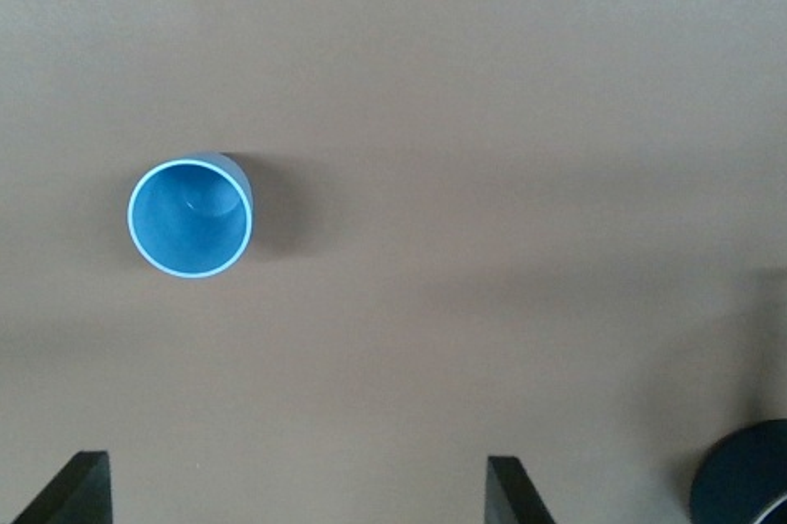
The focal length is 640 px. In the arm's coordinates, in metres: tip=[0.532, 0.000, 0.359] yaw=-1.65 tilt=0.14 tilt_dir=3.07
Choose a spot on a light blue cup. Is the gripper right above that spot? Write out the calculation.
Light blue cup: pixel (194, 202)
Spot straight below the gripper: (327, 198)
Gap right in the image ≈ -0.102 m
Gap up in the image ≈ 0.002 m
Image right, in the arm's axes = (cos(yaw), sin(yaw)) = (cos(-1.65), sin(-1.65)) = (-0.079, -0.997)
Image up, in the arm's axes = (-sin(yaw), cos(yaw)) = (0.997, -0.079)
Move = gap right × image right + gap up × image up = -0.102 × (-0.079, -0.997) + 0.002 × (0.997, -0.079) = (0.010, 0.102) m
New position = tip + move = (0.532, 0.000) + (0.010, 0.102) = (0.542, 0.102) m
Distance to move = √(0.010² + 0.102²) = 0.102 m
Lined up (within 0.02 m)? 0.102 ≥ 0.02, so no
